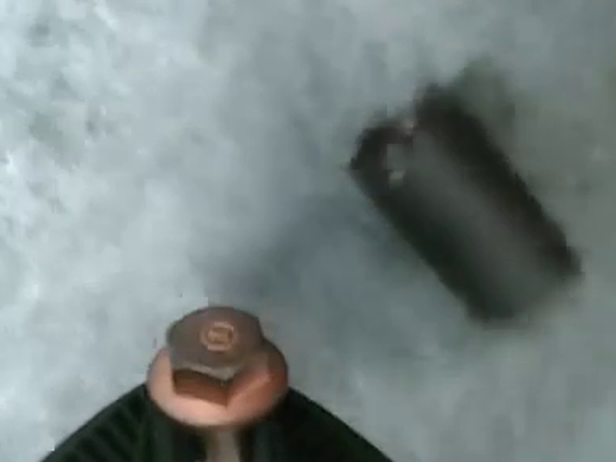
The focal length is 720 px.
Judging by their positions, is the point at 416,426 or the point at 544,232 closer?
the point at 544,232

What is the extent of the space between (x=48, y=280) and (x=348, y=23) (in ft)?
0.220

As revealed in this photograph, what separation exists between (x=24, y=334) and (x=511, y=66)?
3.74 inches

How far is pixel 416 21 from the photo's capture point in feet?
0.348

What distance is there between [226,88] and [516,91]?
43 mm

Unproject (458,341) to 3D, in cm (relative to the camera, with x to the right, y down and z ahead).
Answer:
(2.7, 2.0, 13.2)

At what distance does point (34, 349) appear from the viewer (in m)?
0.131

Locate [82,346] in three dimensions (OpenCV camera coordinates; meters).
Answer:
(-0.042, 0.021, 0.131)

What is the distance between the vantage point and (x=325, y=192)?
118 mm

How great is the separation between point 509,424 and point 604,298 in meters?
0.031

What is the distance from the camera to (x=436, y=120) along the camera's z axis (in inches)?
4.04

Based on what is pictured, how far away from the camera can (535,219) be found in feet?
0.357

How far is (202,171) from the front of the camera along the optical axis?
116 mm

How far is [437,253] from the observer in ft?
0.358

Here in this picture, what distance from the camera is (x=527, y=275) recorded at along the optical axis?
107mm

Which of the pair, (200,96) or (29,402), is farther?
(29,402)

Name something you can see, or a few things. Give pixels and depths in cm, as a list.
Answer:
- loose black sleeve (466, 199): 10.1 cm

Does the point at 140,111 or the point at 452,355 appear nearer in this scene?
the point at 140,111
